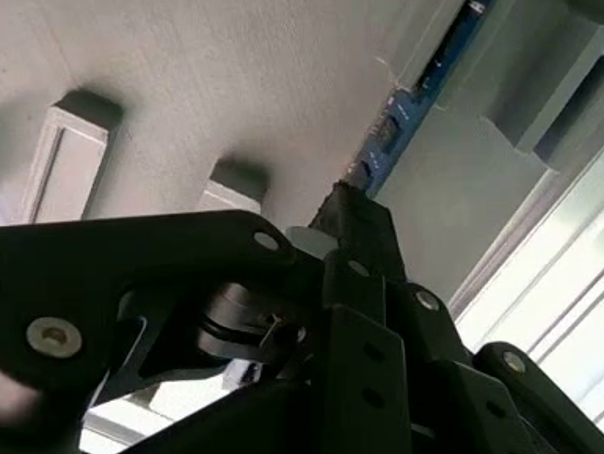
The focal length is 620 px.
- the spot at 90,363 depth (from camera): 0.076 m
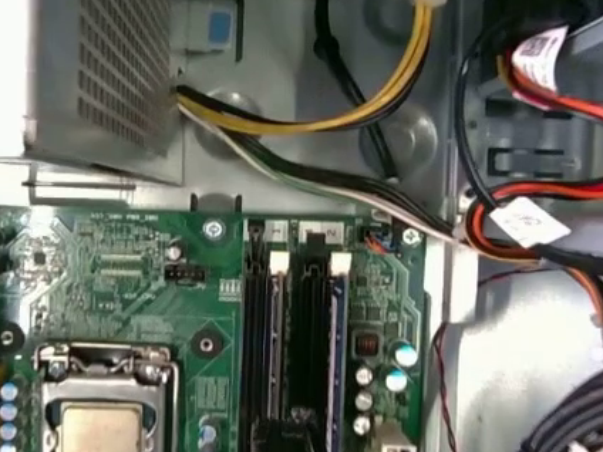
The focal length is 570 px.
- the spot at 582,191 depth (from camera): 0.157 m
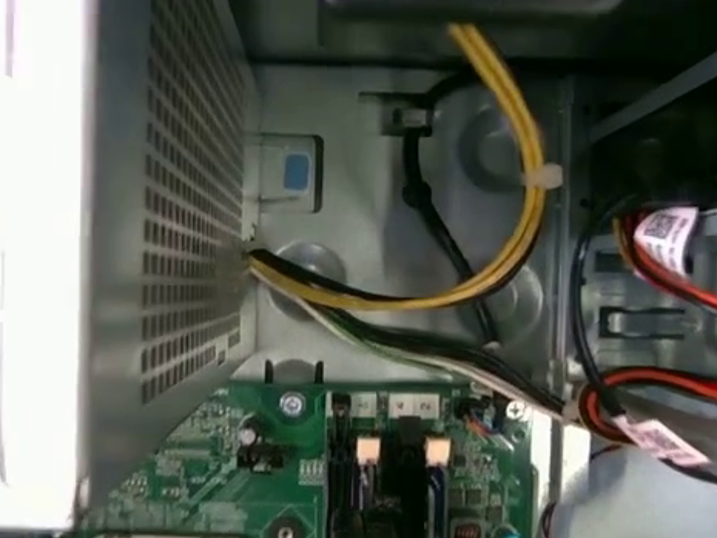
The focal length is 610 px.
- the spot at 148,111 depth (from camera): 0.076 m
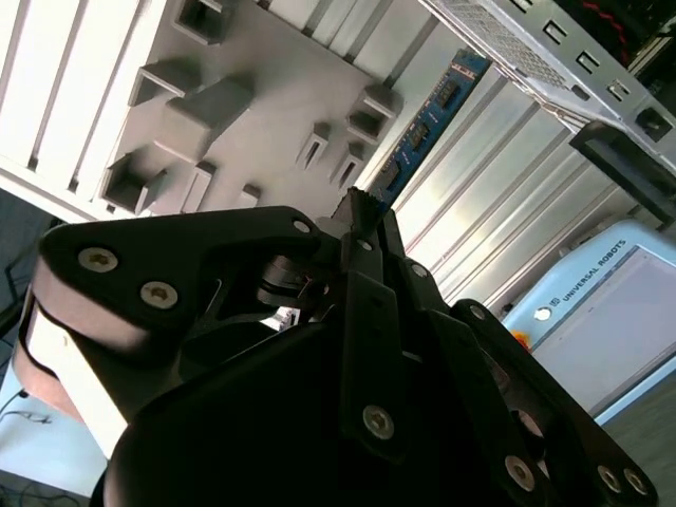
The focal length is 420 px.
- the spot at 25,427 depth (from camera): 1.620 m
